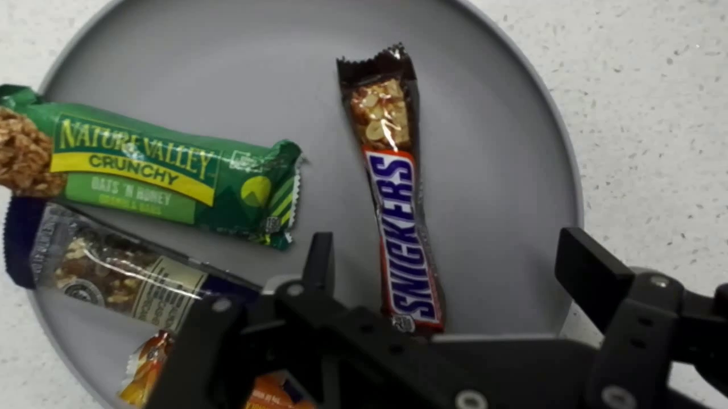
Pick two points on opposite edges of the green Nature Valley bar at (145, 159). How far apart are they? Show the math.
Physical size ≈ 3.8 cm
Opposite edges: (135, 212), (153, 125)
Size in the image = sqrt((153 - 135)^2 + (212 - 125)^2) = 89 px
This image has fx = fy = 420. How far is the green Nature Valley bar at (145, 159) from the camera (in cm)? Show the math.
Depth = focal length * physical size / size in the image = 420 * 3.8 / 89 = 17.9 cm
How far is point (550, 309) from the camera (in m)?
0.207
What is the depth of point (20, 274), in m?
0.192
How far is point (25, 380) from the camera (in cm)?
23.1
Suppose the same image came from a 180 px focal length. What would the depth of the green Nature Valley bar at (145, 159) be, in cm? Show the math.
Depth = focal length * physical size / size in the image = 180 * 3.8 / 89 = 7.7 cm
